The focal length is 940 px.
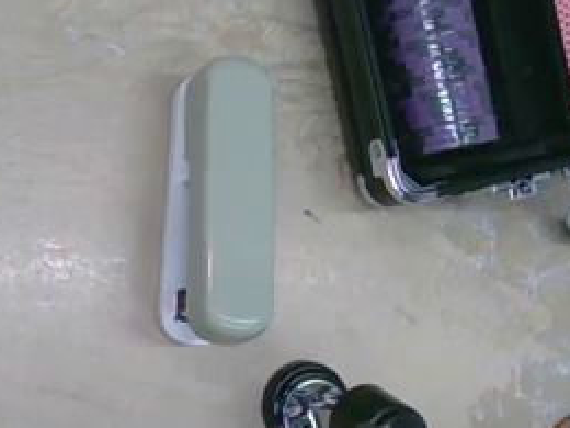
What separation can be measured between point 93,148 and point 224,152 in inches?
2.24

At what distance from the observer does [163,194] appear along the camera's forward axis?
1.224ft

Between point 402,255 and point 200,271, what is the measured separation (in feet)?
0.39

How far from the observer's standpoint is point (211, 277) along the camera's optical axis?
32.7 centimetres

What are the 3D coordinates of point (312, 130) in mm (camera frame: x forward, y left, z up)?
(404, -10, 34)

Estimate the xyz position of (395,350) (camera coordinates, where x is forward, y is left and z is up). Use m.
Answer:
(0.412, -0.045, -0.058)

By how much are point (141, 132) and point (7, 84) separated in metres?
0.06

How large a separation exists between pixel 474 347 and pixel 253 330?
13.7 cm

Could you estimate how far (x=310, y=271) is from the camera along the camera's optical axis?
398 millimetres

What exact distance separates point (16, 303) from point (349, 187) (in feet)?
0.49

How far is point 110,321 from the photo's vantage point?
0.36 m

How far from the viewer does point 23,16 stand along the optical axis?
1.165ft

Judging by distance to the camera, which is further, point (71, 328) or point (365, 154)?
point (365, 154)

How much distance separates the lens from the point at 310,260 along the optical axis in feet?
1.31

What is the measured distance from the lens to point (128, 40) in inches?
14.67

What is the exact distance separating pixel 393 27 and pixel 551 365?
0.17 meters

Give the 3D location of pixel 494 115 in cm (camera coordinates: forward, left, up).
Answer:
(39.1, -7.9, 3.8)

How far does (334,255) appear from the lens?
1.325 feet

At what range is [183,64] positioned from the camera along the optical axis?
0.38 m
